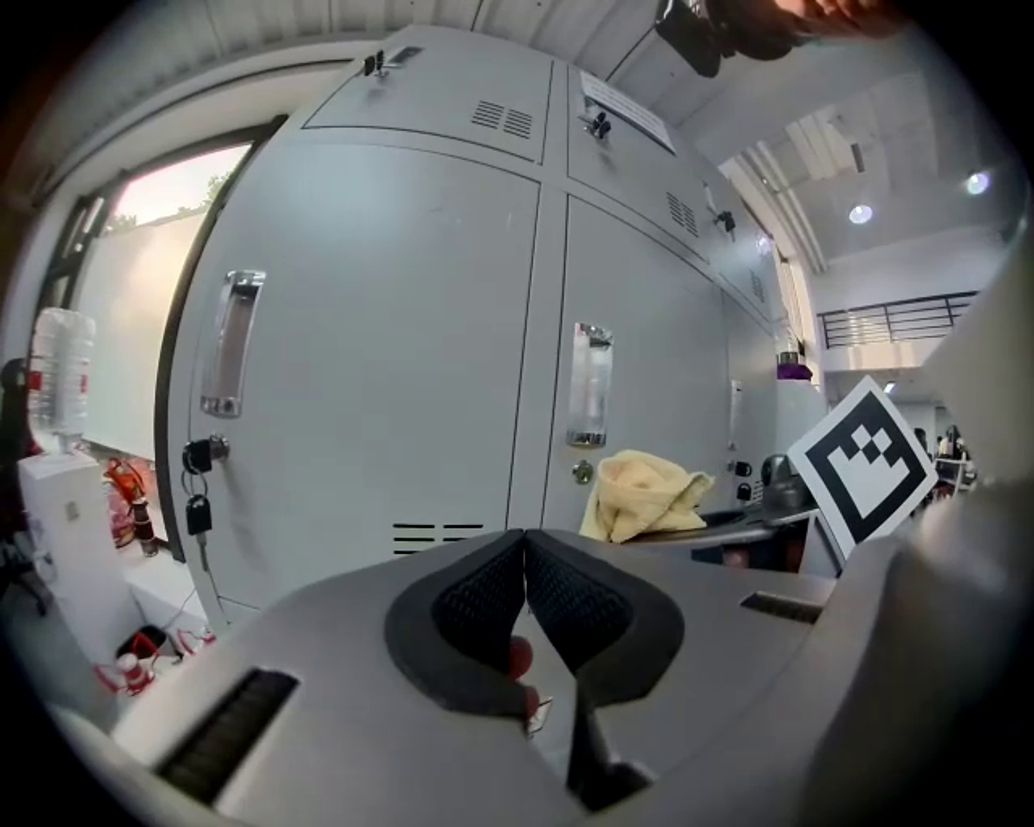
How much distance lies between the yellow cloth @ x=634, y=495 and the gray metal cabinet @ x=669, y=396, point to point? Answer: approximately 179 millimetres
